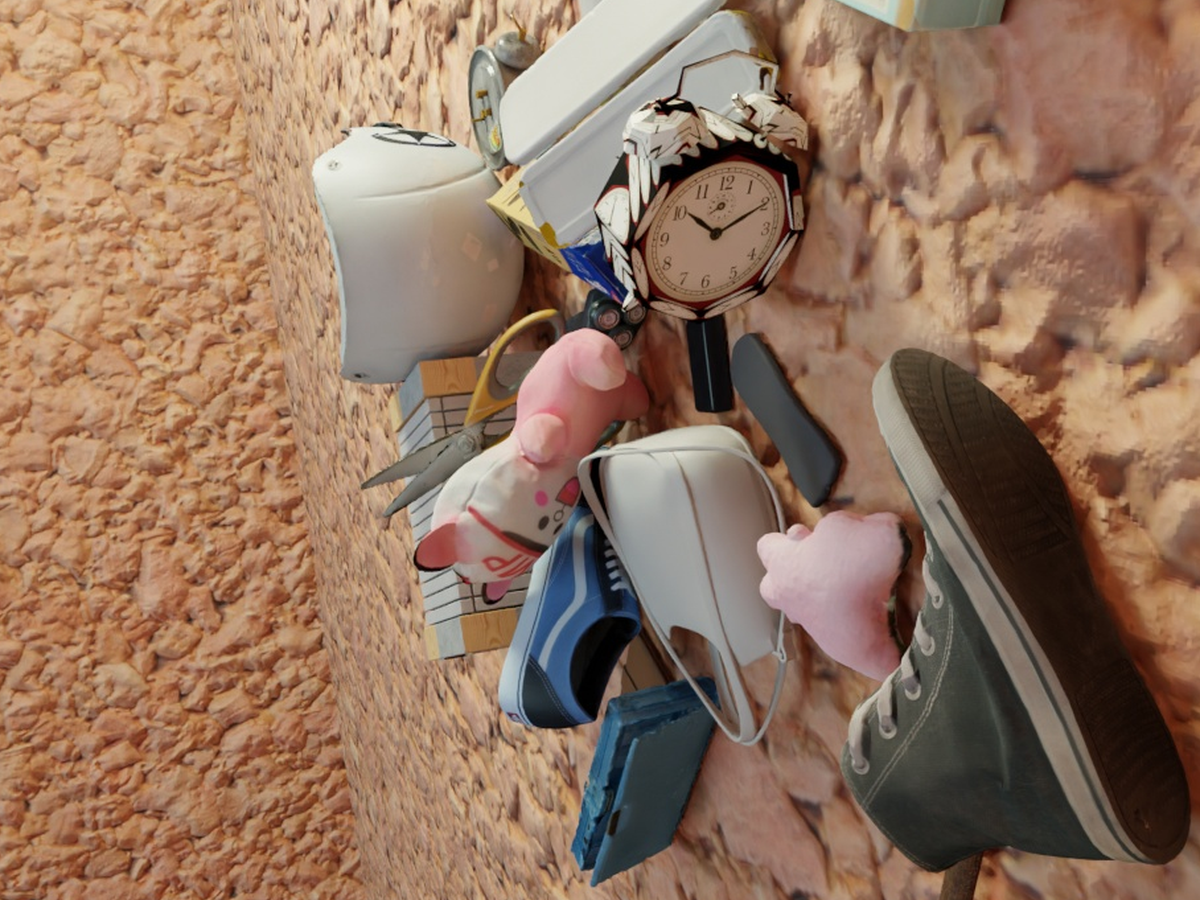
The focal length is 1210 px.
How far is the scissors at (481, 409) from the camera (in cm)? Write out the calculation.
Edge pixels: (383, 517), (627, 313)
Physical size across the line of sight ≈ 25.5 cm
Size in pixels = √((627 − 383)² + (517 − 313)²) = 318 px
Distance = focal length × physical size ÷ size in pixels = 1210 × 25.5 ÷ 318 = 97.0 cm
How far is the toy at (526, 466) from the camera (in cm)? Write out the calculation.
Edge pixels: (605, 334), (426, 570)
Physical size across the line of sight ≈ 21.9 cm
Size in pixels = √((605 − 426)² + (570 − 334)²) = 296 px
Distance = focal length × physical size ÷ size in pixels = 1210 × 21.9 ÷ 296 = 89.5 cm
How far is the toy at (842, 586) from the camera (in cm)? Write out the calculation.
Edge pixels: (873, 513), (873, 680)
Physical size across the line of sight ≈ 9.4 cm
Size in pixels = 680 − 513 = 167 px
Distance = focal length × physical size ÷ size in pixels = 1210 × 9.4 ÷ 167 = 68.1 cm
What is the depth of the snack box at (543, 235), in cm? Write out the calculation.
Edge pixels: (488, 200), (626, 294)
Physical size across the line of sight ≈ 12.7 cm
Size in pixels = √((626 − 488)² + (294 − 200)²) = 167 px
Distance = focal length × physical size ÷ size in pixels = 1210 × 12.7 ÷ 167 = 92.0 cm
